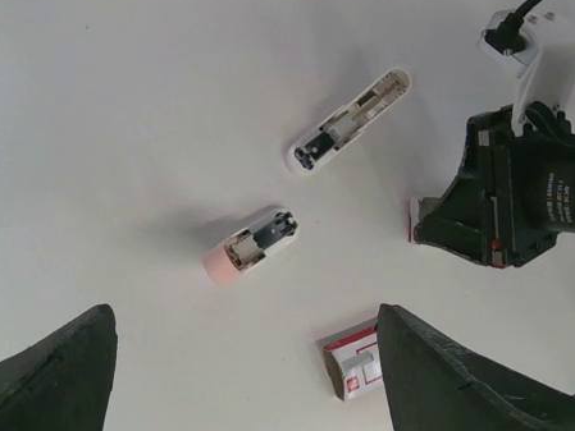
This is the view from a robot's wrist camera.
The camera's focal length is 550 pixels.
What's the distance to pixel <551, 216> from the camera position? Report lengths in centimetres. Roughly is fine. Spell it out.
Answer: Thirty-four centimetres
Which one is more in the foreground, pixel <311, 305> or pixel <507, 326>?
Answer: Pixel <311, 305>
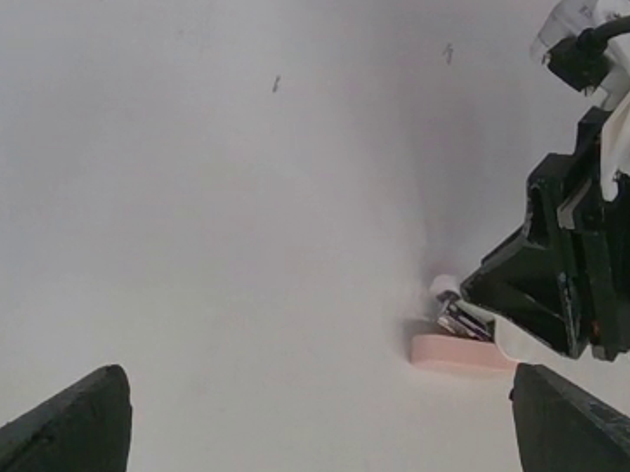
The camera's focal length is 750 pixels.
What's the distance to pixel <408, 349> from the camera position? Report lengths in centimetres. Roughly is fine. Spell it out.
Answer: Forty-two centimetres
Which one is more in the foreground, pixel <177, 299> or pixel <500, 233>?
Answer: Pixel <177, 299>
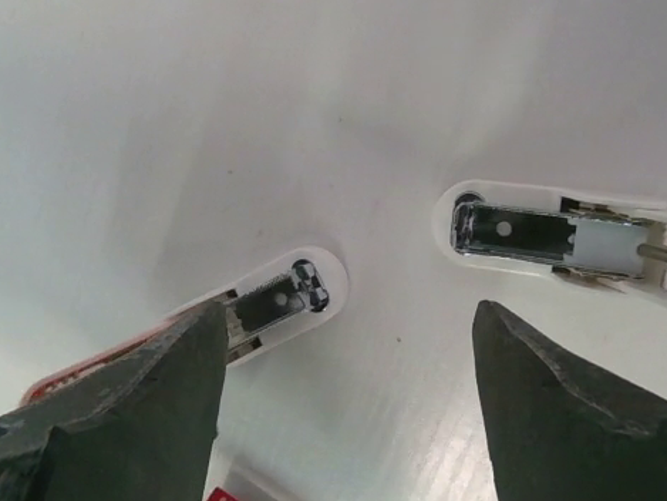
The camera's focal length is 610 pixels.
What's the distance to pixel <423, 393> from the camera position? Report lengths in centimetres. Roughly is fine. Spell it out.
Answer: Twenty-one centimetres
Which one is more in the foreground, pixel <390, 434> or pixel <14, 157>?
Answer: Pixel <390, 434>
